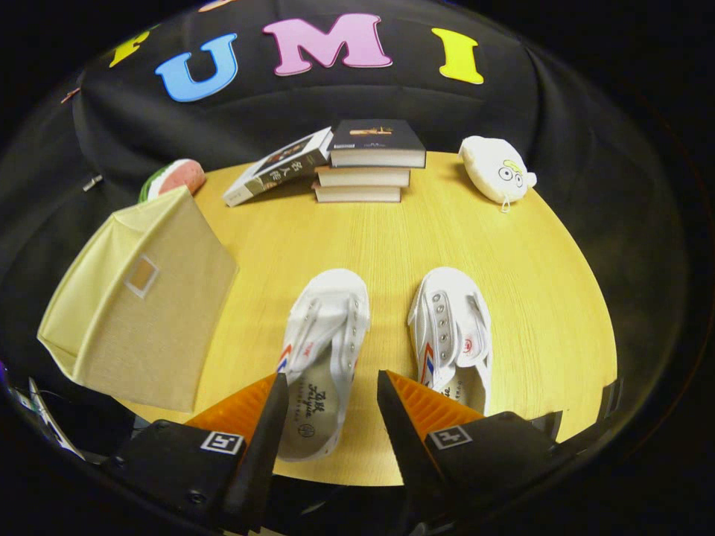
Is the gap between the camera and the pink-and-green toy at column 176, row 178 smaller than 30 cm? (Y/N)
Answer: N
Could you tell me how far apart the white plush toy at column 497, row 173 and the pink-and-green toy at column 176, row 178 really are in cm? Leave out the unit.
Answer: 74.0
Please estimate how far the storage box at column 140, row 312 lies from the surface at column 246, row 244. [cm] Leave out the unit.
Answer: 25.8
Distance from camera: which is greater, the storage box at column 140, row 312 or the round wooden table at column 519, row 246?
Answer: round wooden table
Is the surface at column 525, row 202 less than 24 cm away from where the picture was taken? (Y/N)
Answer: N
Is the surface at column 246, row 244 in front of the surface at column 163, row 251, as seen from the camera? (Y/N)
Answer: N
